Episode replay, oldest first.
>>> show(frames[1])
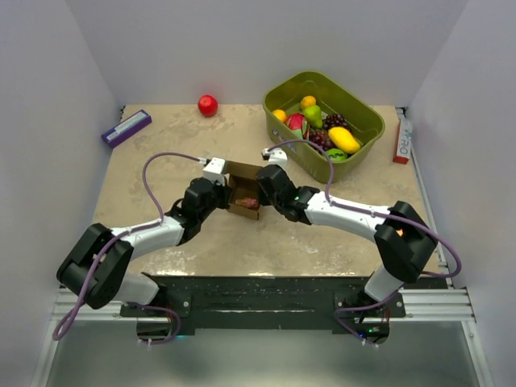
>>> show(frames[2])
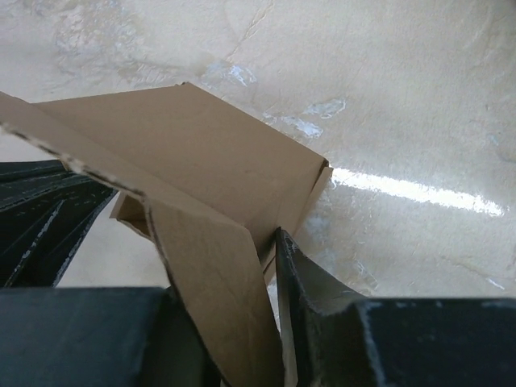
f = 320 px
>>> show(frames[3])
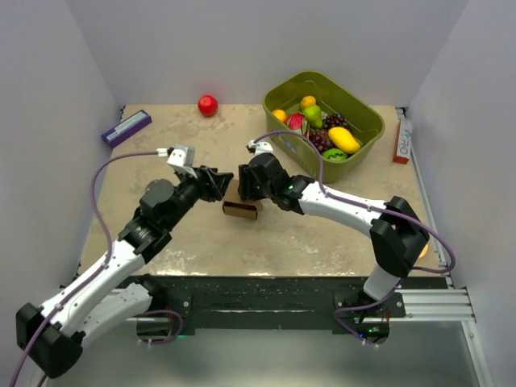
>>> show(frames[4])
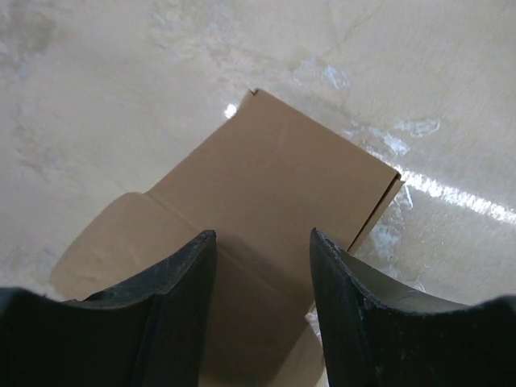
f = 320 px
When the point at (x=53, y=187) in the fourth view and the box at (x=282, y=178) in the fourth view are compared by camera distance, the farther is the point at (x=53, y=187) in the fourth view.
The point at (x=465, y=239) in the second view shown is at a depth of 220 millimetres.
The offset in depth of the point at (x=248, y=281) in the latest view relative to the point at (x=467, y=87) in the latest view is -70 millimetres.
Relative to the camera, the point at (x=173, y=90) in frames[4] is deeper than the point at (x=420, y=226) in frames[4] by 59 millimetres.
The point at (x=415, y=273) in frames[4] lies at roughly 238 millimetres from the camera.
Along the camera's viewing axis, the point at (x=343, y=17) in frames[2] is 241 millimetres out.
